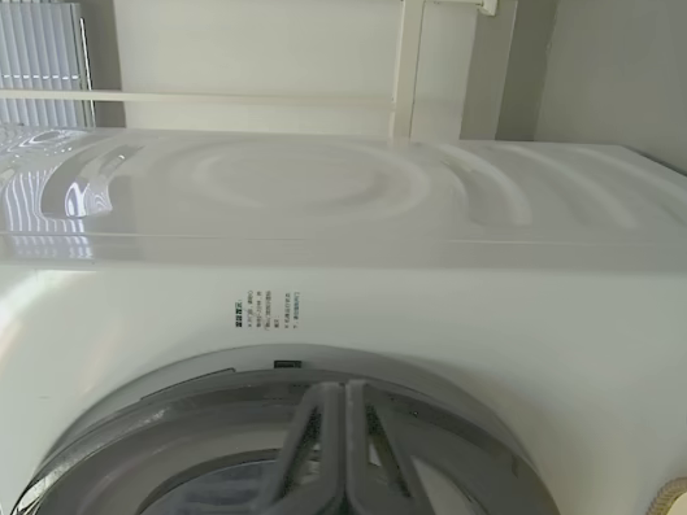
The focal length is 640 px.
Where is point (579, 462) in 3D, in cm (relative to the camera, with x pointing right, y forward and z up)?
(19.1, 50.4, -16.6)

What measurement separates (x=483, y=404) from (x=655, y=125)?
0.521 meters

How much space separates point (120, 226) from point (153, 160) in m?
0.158

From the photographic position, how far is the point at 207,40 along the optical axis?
3.497ft

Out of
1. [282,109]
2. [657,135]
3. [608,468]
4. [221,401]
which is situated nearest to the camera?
[221,401]

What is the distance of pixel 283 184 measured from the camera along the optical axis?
0.562 m

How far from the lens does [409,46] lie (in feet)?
3.427

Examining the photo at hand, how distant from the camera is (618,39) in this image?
89.2cm

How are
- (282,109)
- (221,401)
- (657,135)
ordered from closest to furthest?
(221,401) < (657,135) < (282,109)

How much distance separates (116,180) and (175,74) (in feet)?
1.892

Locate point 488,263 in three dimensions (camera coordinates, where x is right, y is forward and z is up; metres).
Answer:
(0.100, 0.437, -0.006)

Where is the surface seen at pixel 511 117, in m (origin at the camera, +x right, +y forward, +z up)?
(0.273, 1.053, 0.225)

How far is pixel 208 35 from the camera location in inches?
41.85

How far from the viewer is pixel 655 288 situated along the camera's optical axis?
443 millimetres

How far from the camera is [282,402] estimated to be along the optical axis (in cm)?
41.4

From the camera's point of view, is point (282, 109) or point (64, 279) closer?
point (64, 279)

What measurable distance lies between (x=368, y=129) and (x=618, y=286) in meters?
0.748

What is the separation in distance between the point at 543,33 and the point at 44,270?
0.886 meters

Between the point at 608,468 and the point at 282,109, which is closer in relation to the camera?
the point at 608,468

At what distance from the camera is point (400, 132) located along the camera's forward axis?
3.551ft

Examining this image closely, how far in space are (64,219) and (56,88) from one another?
0.701 meters

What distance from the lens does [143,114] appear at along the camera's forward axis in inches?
43.33

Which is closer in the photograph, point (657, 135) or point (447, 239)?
point (447, 239)
